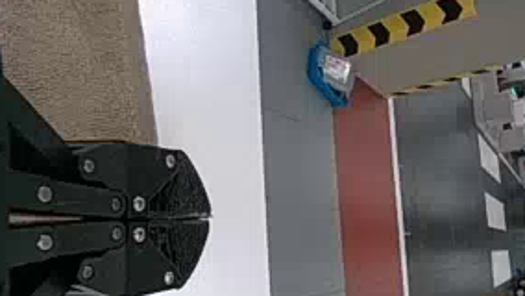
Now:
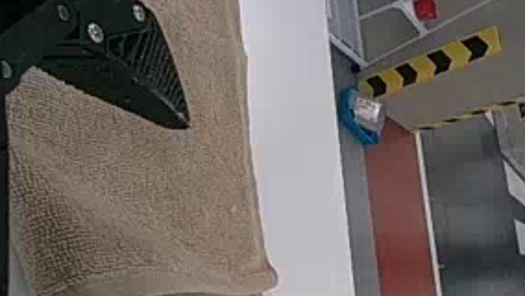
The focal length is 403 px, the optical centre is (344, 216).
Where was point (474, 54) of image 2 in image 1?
[448, 16]
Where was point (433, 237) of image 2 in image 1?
[401, 205]
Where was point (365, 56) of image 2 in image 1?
[337, 12]
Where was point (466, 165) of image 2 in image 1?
[439, 135]
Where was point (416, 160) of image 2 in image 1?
[388, 125]
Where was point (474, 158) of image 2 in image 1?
[448, 128]
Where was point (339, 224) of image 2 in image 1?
[252, 156]
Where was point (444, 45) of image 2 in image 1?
[418, 4]
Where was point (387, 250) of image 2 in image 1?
[352, 214]
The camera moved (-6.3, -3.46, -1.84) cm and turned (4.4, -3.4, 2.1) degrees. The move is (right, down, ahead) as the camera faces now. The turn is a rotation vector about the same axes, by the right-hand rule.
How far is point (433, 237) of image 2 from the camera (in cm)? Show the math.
Same point in image 1: (401, 205)
Lens distortion: small
Without the rotation = (401, 205) rotated by (-4.4, 3.4, -2.1) degrees = (426, 233)
Parallax in x = 426 - 433 = -7 px, too small to triangulate
Depth by eye ≈ 301.5 cm
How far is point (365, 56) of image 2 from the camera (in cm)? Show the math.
Same point in image 1: (337, 12)
Lens distortion: small
Without the rotation = (337, 12) rotated by (-4.4, 3.4, -2.1) degrees = (354, 49)
Parallax in x = 354 - 365 = -11 px
Pixels from centre = 354 - 344 = 10 px
Depth = (focal length * move right - pixels from centre * move ahead) / parallax = (403 * (-6.3) - 10 * (-1.84)) / (-11) = (-2538.9 - (-18.4)) / (-11) = -2520.5 / (-11) = 229.1 cm
